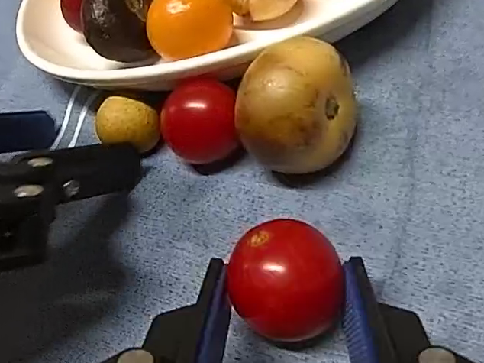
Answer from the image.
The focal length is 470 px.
Identify whichever of the small tan fruit @ (122,118) and the large tan fruit @ (295,108) lies farther from the camera. small tan fruit
width check, the large tan fruit @ (295,108) vs 0.09 meters: is it wider
(yes/no) no
How wide is the red tomato @ (283,270), so I know how far to open the claw in metres? 0.028
